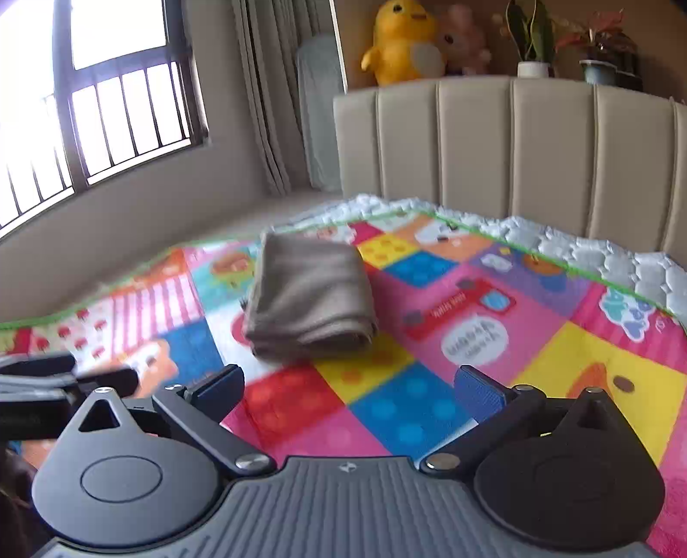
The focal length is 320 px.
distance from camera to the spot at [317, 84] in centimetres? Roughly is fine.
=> 138 cm
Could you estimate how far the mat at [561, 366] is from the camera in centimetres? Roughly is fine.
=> 29 cm
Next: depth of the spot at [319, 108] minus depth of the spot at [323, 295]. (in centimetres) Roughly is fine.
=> 104 cm
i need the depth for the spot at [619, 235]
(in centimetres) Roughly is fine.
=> 47 cm
